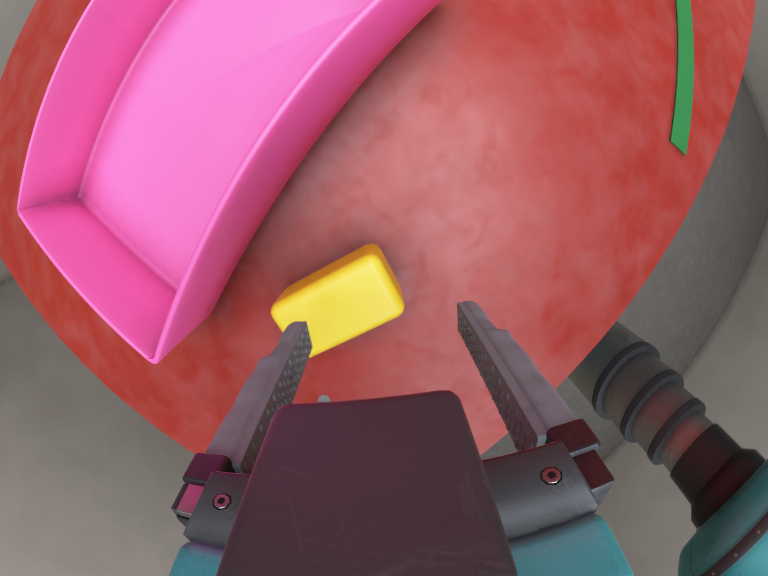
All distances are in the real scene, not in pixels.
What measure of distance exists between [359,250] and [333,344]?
0.072 m

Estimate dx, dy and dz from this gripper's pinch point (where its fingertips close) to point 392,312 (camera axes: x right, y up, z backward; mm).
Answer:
(6, 4, -45)

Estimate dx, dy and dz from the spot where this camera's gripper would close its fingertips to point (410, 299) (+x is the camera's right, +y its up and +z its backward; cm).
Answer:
(2.3, 1.1, -9.6)

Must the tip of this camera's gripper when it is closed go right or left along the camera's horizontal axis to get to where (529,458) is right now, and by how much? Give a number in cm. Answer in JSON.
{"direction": "right", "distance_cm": 3.1}

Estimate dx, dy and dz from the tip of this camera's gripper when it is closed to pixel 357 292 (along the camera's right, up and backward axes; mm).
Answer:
(-17, 17, -40)

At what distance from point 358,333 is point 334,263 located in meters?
0.057

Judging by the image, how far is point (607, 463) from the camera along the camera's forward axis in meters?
1.408

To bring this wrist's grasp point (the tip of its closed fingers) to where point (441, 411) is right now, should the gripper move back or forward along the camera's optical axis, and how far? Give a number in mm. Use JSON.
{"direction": "back", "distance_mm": 124}

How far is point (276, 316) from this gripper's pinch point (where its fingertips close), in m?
0.088

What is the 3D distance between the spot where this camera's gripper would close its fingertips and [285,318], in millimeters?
82

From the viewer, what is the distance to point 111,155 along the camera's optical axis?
20.2 centimetres

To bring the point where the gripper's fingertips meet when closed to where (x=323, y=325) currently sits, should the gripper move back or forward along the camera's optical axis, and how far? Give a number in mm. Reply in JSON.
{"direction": "forward", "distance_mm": 47}

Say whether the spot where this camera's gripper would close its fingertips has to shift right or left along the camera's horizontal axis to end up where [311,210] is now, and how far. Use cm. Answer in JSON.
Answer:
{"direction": "left", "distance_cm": 5.7}

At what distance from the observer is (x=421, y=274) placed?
0.842 feet

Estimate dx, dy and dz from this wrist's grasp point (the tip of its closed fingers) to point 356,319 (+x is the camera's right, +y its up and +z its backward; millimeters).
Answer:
(-18, -1, -46)

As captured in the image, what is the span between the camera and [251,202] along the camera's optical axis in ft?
0.581

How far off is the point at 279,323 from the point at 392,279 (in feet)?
0.284

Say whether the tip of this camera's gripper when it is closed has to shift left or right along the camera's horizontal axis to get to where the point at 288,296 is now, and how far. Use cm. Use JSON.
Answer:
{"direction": "left", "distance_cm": 6.7}

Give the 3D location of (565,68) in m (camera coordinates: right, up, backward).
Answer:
(0.161, 0.195, -0.196)

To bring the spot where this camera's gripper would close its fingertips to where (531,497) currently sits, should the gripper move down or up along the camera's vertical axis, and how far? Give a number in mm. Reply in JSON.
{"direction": "down", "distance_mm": 18}
